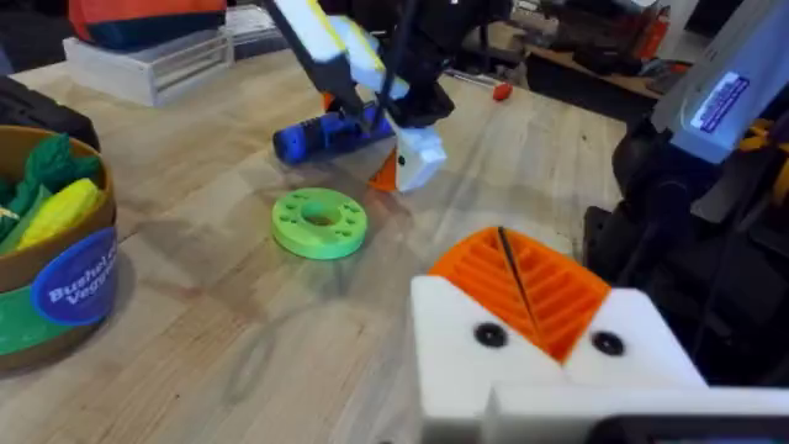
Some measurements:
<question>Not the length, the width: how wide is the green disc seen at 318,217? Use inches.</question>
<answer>Approximately 3.3 in</answer>
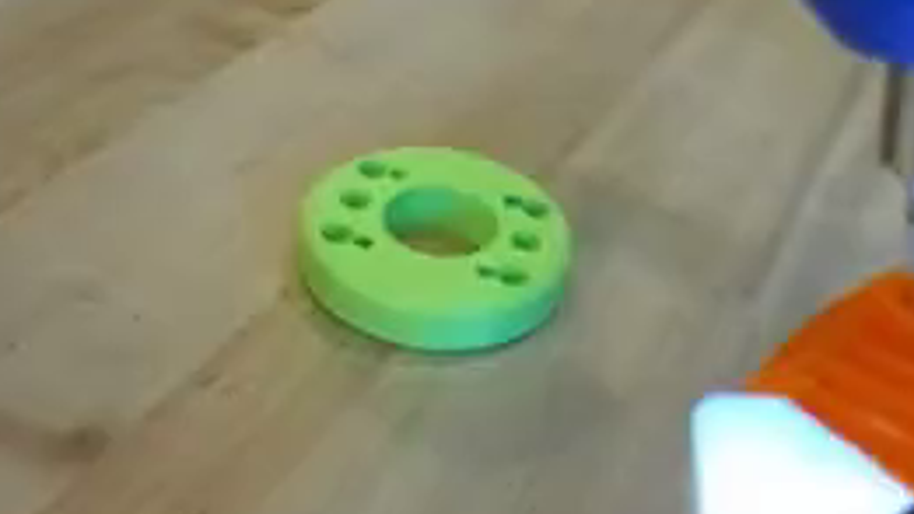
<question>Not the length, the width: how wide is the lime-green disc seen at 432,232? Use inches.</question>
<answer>Approximately 3.3 in</answer>
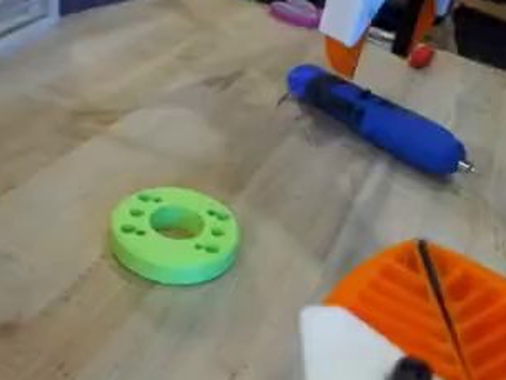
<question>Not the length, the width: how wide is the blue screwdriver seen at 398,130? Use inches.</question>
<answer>Approximately 1.6 in</answer>
